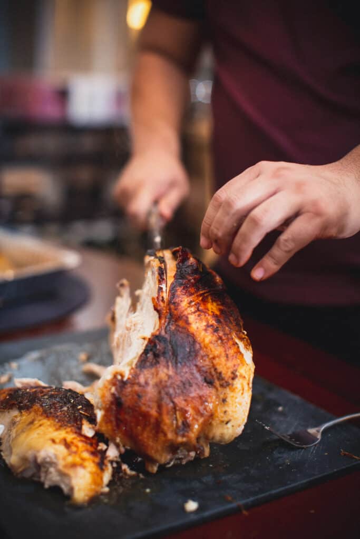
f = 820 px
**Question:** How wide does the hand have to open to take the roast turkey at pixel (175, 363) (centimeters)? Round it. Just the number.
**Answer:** 12

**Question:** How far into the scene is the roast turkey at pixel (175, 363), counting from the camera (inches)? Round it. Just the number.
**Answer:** 28

